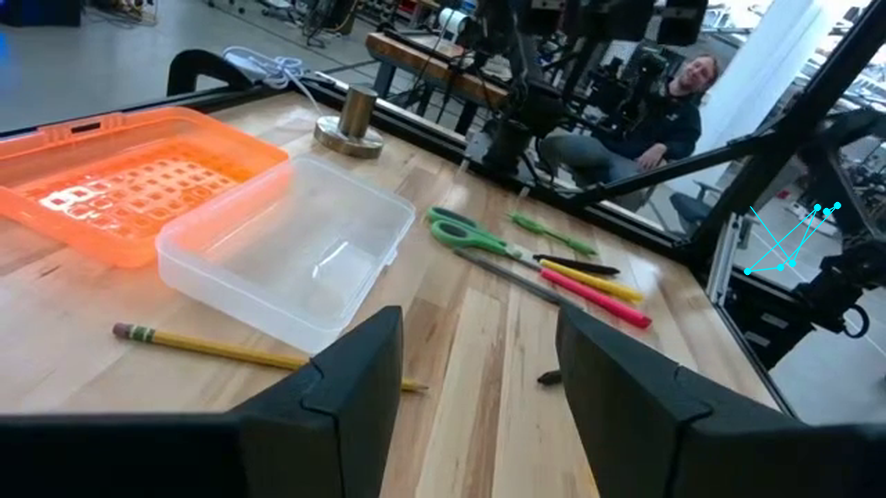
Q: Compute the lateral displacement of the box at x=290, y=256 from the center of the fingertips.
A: 14.0 centimetres to the left
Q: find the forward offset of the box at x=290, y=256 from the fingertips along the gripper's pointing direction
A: About 25.0 centimetres
